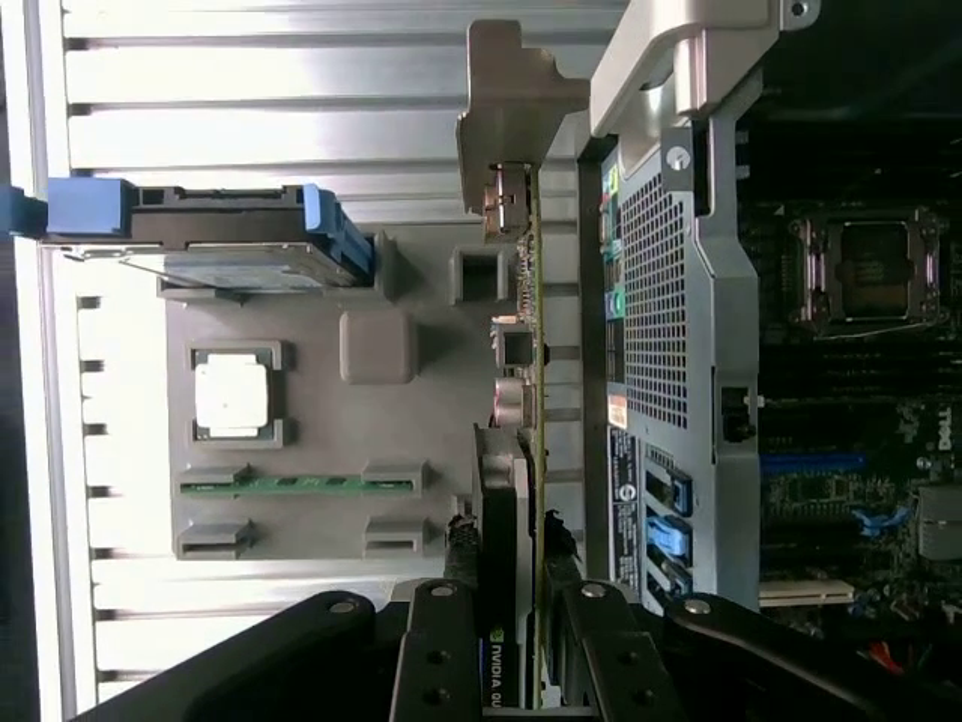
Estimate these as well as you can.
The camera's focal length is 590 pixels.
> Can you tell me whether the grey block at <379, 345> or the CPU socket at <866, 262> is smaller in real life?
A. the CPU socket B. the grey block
B
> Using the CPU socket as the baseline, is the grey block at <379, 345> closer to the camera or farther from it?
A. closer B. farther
A
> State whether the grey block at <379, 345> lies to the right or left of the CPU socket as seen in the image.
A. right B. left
B
